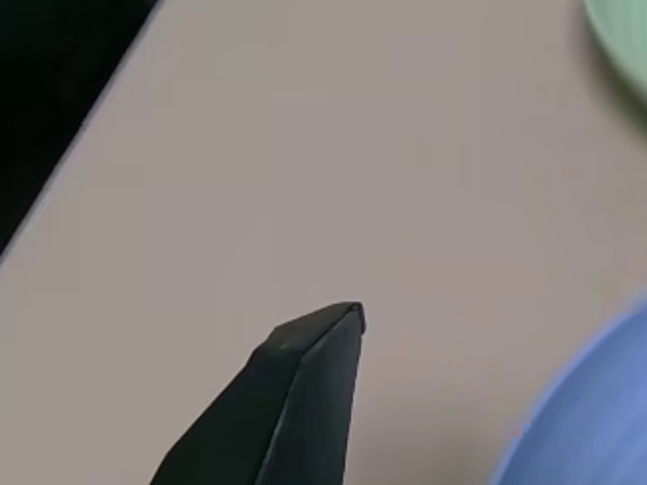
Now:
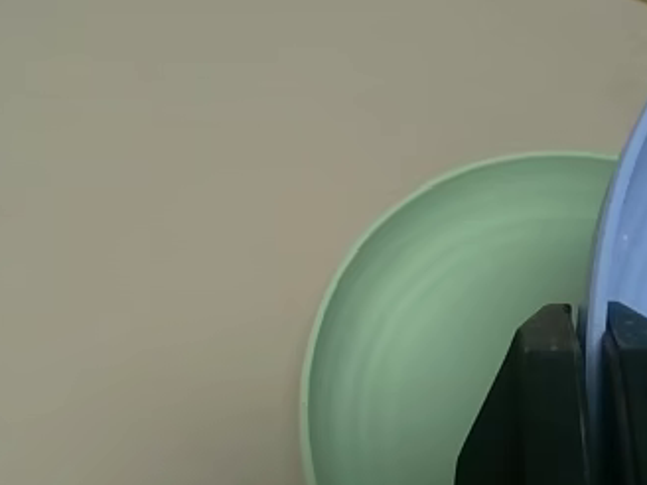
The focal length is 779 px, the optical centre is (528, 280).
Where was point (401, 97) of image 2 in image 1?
out of view
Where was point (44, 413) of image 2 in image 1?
[403, 149]
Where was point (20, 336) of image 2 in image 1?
[359, 113]
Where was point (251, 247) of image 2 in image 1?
[497, 11]
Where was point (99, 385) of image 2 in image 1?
[433, 123]
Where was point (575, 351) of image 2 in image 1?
on the gripper
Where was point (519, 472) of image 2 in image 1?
on the gripper
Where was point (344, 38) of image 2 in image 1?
out of view
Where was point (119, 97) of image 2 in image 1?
out of view
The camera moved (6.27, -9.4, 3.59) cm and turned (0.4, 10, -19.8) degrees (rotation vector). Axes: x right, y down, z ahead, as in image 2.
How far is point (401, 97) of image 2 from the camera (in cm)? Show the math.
In image 1: out of view, so can't triangulate
Estimated depth ≈ 30.8 cm
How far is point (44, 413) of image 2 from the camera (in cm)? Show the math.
In image 1: (403, 149)
Lens distortion: too large to triangulate
Estimated depth ≈ 20.3 cm
